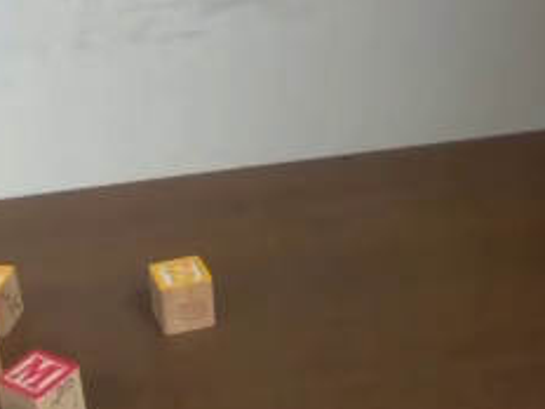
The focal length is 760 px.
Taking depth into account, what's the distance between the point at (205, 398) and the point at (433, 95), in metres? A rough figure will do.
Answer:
0.37 m
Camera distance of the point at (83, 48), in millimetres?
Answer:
571 mm
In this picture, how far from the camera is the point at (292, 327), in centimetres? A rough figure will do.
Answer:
43 cm
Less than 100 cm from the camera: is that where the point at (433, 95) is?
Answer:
Yes
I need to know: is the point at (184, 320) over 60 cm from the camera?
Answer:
No
